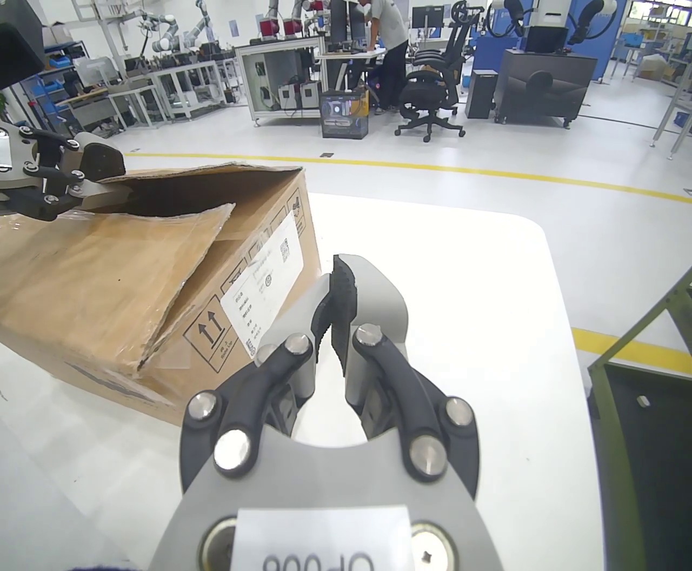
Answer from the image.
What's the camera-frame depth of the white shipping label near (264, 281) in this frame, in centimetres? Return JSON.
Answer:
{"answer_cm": 22}
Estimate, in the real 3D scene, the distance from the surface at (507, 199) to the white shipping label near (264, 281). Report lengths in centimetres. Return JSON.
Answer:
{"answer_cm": 194}
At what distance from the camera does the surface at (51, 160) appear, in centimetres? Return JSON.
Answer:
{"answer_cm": 21}
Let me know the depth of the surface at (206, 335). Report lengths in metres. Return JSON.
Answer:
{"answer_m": 0.17}
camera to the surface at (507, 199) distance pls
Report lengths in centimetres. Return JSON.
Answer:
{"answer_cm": 165}
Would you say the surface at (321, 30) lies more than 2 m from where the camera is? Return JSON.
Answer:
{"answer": true}
